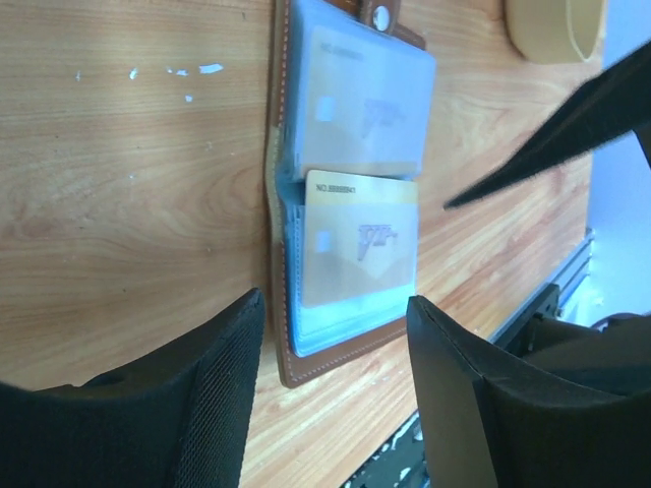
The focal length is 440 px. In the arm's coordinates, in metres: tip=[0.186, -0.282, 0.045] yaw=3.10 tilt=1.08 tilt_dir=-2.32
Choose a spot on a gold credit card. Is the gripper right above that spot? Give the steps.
Gold credit card: at (359, 246)
Where the gripper would land: (286, 290)
Offset right in the picture: about 0.040 m
Offset up in the picture: about 0.014 m
Picture right, in the arm's axes = (cos(yaw), sin(yaw)) = (cos(3.10), sin(3.10)) = (-0.999, 0.042)
Picture up, in the arm's axes = (-sin(yaw), cos(yaw)) = (-0.042, -0.999)
Move = offset right * picture right + offset up * picture up = 0.040 * (-0.999, 0.042) + 0.014 * (-0.042, -0.999) = (-0.041, -0.012) m
Goal = tip + move = (0.186, -0.282) + (-0.041, -0.012) = (0.145, -0.294) m
Distance to move = sqrt((-0.041)^2 + (-0.012)^2) = 0.043 m
Lined up (within 0.02 m)? 0.043 >= 0.02, so no
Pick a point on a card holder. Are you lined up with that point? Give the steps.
Card holder: at (305, 361)
Where the gripper would land: (286, 290)
Offset right in the picture: about 0.010 m
Offset up in the picture: about -0.031 m
Picture right, in the arm's axes = (cos(yaw), sin(yaw)) = (cos(3.10), sin(3.10)) = (-0.999, 0.042)
Picture up, in the arm's axes = (-sin(yaw), cos(yaw)) = (-0.042, -0.999)
Move = offset right * picture right + offset up * picture up = 0.010 * (-0.999, 0.042) + (-0.031) * (-0.042, -0.999) = (-0.009, 0.031) m
Goal = tip + move = (0.186, -0.282) + (-0.009, 0.031) = (0.177, -0.251) m
Distance to move = sqrt((-0.009)^2 + 0.031^2) = 0.032 m
Lined up (within 0.02 m)? 0.032 >= 0.02, so no
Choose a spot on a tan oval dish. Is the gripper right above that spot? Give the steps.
Tan oval dish: at (554, 25)
Where the gripper would land: (286, 290)
Offset right in the picture: about 0.211 m
Offset up in the picture: about 0.147 m
Picture right, in the arm's axes = (cos(yaw), sin(yaw)) = (cos(3.10), sin(3.10)) = (-0.999, 0.042)
Picture up, in the arm's axes = (-sin(yaw), cos(yaw)) = (-0.042, -0.999)
Move = offset right * picture right + offset up * picture up = 0.211 * (-0.999, 0.042) + 0.147 * (-0.042, -0.999) = (-0.217, -0.138) m
Goal = tip + move = (0.186, -0.282) + (-0.217, -0.138) = (-0.031, -0.420) m
Distance to move = sqrt((-0.217)^2 + (-0.138)^2) = 0.257 m
Lined up (within 0.02 m)? 0.257 >= 0.02, so no
